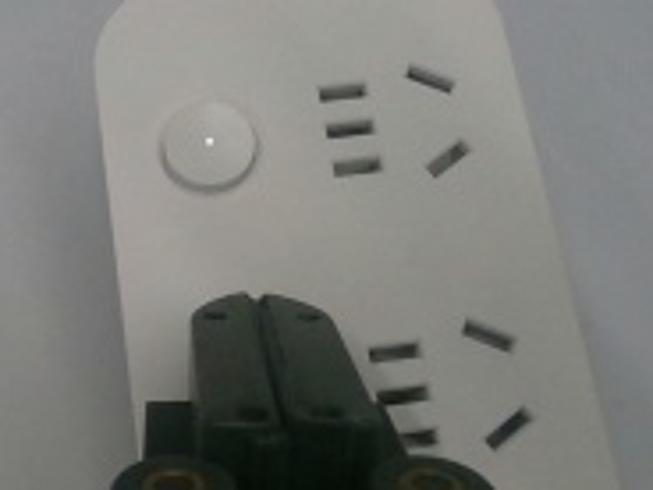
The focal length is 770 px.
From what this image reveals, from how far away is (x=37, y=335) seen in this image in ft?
0.448

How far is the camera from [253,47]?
0.416 ft

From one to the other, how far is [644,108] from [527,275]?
71mm

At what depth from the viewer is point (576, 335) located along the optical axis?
12.2 centimetres

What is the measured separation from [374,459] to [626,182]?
0.115 meters

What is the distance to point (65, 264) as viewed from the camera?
0.142m

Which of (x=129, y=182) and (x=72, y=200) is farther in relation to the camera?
(x=72, y=200)

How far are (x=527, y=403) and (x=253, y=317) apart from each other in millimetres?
47

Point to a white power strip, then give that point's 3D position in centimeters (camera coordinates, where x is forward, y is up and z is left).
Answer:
(342,243), at (11.9, 0.0, -0.2)

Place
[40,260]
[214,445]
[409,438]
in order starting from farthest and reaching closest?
1. [40,260]
2. [409,438]
3. [214,445]

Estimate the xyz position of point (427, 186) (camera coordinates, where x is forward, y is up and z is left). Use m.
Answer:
(0.125, 0.009, -0.015)

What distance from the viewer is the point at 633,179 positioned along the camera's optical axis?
17.1cm

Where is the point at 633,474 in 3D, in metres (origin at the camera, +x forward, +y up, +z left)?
(0.151, -0.042, -0.055)

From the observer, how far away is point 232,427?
0.071 metres

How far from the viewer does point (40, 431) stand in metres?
0.131

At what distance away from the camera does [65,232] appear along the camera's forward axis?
0.144 metres

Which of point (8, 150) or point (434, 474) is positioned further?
point (8, 150)

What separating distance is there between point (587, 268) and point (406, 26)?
0.204ft

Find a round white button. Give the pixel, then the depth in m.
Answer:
(211,147), 0.119 m
